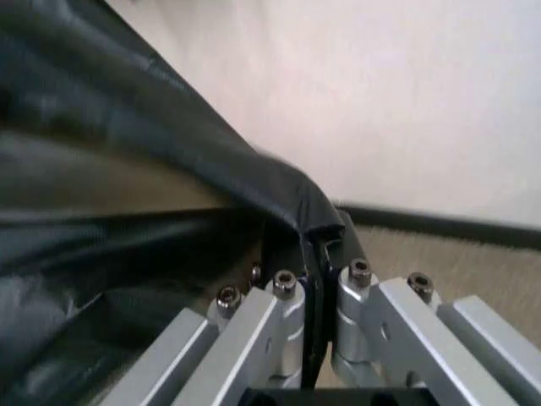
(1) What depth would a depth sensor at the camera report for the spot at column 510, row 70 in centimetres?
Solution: 32.6 centimeters
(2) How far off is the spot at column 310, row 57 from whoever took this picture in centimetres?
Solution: 36.3 centimeters
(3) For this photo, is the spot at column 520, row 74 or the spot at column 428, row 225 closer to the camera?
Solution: the spot at column 520, row 74
